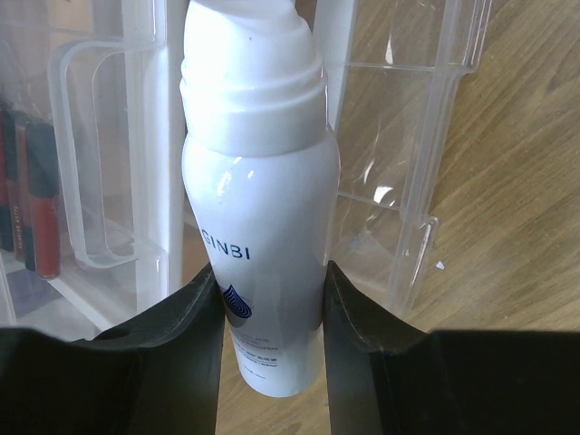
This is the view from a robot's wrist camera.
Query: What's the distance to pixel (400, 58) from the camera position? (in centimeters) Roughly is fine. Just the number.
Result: 21
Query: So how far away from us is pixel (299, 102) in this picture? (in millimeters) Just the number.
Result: 73
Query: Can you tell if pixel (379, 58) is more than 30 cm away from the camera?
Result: No.
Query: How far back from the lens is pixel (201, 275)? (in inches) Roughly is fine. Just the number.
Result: 5
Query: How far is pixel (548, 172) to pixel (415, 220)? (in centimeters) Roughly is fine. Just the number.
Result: 8
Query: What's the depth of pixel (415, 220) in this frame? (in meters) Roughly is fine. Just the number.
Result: 0.23
